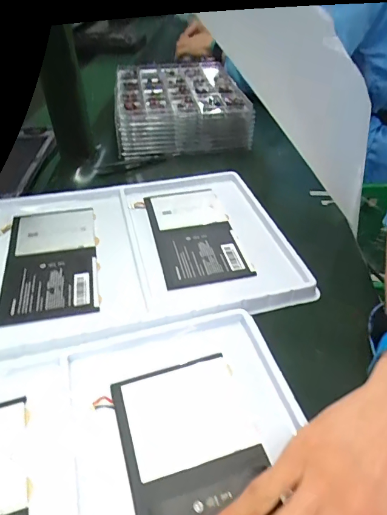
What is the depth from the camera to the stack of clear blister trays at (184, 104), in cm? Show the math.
Edges: (114, 110), (254, 110)
Real size across the view ≈ 23.7 cm
Size in pixels = 254 - 114 = 140 px
Focal length ≈ 400 px
Depth = focal length · real size / size in pixels = 400 · 23.7 / 140 = 67.7 cm
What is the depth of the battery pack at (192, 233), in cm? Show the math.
Edges: (184, 192), (211, 284)
Real size across the view ≈ 10.9 cm
Size in pixels = √((211 - 184)² + (284 - 192)²) = 96 px
Depth = focal length · real size / size in pixels = 400 · 10.9 / 96 = 45.4 cm
